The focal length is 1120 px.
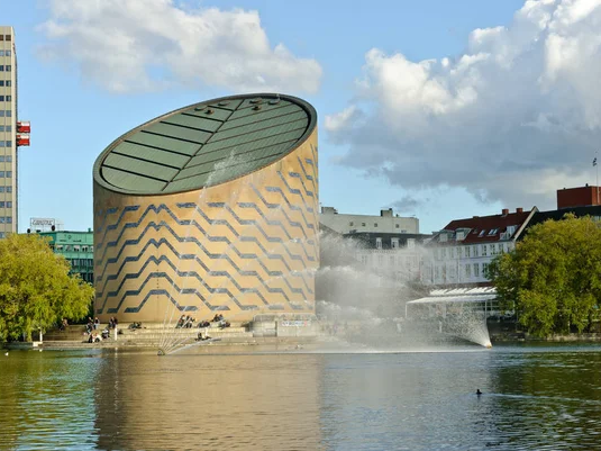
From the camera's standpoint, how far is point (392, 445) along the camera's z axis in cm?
2809

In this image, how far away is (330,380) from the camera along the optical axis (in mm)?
49291

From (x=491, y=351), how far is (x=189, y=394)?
40.8 metres

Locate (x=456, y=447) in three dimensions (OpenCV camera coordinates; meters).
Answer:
(3.89, 5.51, 27.87)

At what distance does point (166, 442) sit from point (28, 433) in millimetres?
4669

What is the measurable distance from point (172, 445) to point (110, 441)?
6.92 ft

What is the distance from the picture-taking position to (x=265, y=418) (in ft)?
111

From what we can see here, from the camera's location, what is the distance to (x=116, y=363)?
69.1 m

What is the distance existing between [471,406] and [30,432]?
14331 millimetres

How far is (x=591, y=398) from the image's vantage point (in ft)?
129

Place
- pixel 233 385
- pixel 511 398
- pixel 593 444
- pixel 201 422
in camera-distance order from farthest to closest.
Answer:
pixel 233 385 > pixel 511 398 > pixel 201 422 > pixel 593 444

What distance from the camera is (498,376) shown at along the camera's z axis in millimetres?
50966

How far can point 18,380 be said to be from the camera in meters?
53.7

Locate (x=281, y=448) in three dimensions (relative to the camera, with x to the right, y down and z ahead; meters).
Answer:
(-0.48, 5.55, 27.86)

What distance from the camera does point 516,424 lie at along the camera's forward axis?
32.0m

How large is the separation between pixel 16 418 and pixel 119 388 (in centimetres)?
1198

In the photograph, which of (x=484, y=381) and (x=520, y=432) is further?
(x=484, y=381)

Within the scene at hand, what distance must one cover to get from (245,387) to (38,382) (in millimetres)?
11491

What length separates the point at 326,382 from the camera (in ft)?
157

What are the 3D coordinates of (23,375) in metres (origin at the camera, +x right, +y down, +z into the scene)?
(-14.53, 7.82, 58.41)

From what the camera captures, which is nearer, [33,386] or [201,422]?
[201,422]

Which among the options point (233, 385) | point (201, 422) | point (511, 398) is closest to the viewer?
point (201, 422)

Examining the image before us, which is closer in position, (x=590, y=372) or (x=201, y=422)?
(x=201, y=422)
